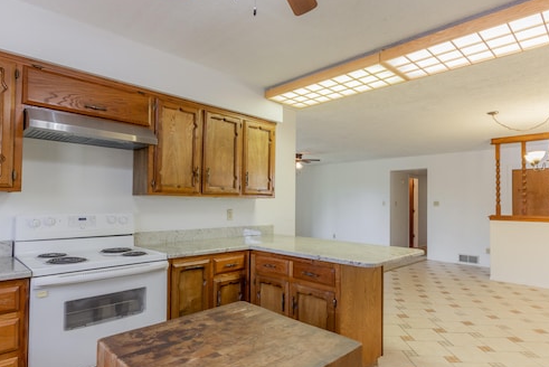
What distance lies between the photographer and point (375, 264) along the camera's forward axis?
2.10 metres

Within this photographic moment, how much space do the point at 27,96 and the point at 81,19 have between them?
653 millimetres

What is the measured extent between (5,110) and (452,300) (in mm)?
5068

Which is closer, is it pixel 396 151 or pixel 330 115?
pixel 330 115

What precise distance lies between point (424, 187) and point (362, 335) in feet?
26.8

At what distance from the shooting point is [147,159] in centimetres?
266

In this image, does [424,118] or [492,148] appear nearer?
[424,118]

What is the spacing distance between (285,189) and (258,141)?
0.76 m

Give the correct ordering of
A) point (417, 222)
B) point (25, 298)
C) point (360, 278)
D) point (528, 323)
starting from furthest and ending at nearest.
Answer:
point (417, 222)
point (528, 323)
point (360, 278)
point (25, 298)

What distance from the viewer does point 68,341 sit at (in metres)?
1.89

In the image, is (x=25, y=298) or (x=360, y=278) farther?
(x=360, y=278)

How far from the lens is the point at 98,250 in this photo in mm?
2538

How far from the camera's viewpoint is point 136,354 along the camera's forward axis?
0.95m

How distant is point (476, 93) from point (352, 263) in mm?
2528

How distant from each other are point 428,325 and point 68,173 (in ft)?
12.1

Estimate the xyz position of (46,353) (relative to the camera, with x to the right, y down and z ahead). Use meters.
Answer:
(-1.25, 0.93, 1.82)

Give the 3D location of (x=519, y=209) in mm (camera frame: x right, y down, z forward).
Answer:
(4693, 508, 6428)

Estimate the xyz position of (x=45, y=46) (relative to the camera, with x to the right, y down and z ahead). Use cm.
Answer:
(-149, -89, 221)

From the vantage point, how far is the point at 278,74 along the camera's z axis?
3204mm

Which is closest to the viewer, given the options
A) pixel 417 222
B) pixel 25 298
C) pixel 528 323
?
pixel 25 298

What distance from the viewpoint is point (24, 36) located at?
213 cm

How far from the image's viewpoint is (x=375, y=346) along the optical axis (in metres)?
2.56

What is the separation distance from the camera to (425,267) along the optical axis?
6566mm
